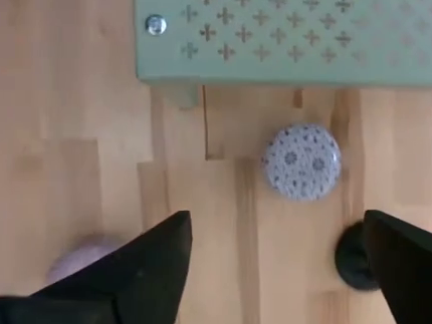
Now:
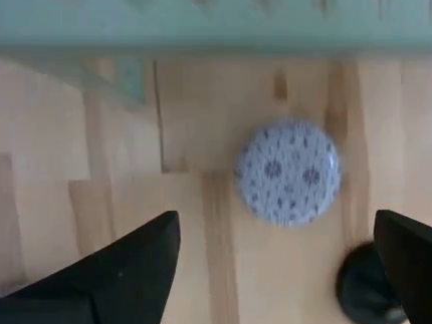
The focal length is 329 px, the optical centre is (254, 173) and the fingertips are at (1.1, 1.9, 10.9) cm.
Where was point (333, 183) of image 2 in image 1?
[334, 170]
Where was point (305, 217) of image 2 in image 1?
[313, 195]
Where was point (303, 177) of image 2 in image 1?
[312, 165]
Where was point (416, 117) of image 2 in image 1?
[404, 124]
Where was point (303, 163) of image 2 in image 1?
[313, 154]
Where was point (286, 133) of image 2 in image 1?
[301, 132]
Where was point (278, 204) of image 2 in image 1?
[293, 184]
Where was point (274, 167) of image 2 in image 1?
[292, 156]
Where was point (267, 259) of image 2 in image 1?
[282, 228]
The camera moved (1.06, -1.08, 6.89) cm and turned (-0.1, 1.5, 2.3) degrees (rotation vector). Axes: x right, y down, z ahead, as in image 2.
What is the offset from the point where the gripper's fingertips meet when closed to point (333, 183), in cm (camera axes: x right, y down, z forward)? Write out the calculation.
Same point in image 1: (334, 170)
Lens distortion: small
Corrected for the turn = (334, 170) rotated by (0.1, -1.5, -2.3) degrees = (325, 166)
Shift in y = 166 - 183 = -17 px
Pixels from centre = 166 - 173 = -7 px
Depth = (focal length * move down - pixels from centre * move ahead) / shift = (329 * (-1.08) - (-7) * 6.89) / (-17) = (-355.32 - (-48.23)) / (-17) = -307.09 / (-17) = 18.1 cm
Right of the camera = (x - centre x) * depth / focal length = (333 - 254) * 18.1 / 329 = 4.3 cm
Down from the camera = (y - centre y) * depth / focal length = (183 - 173) * 18.1 / 329 = 0.6 cm
From the fingertips = (right, down, depth) - fingertips = (4.3, 0.6, 18.1) - (1.1, 1.9, 10.9) = (3.2, -1.3, 7.2) cm
Between the fingers? no
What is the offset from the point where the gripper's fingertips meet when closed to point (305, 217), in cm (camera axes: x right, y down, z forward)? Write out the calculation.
Same point in image 1: (313, 195)
Lens distortion: small
Corrected for the turn = (313, 195) rotated by (0.1, -1.5, -2.3) degrees = (305, 192)
Shift in y = 192 - 217 = -25 px
Pixels from centre = 192 - 173 = 19 px
Depth = (focal length * move down - pixels from centre * move ahead) / shift = (329 * (-1.08) - 19 * 6.89) / (-25) = (-355.32 - 130.91) / (-25) = -486.23 / (-25) = 19.4 cm
Right of the camera = (x - centre x) * depth / focal length = (305 - 254) * 19.4 / 329 = 3.0 cm
Down from the camera = (y - centre y) * depth / focal length = (217 - 173) * 19.4 / 329 = 2.6 cm
From the fingertips = (right, down, depth) - fingertips = (3.0, 2.6, 19.4) - (1.1, 1.9, 10.9) = (1.9, 0.7, 8.5) cm
Between the fingers? no
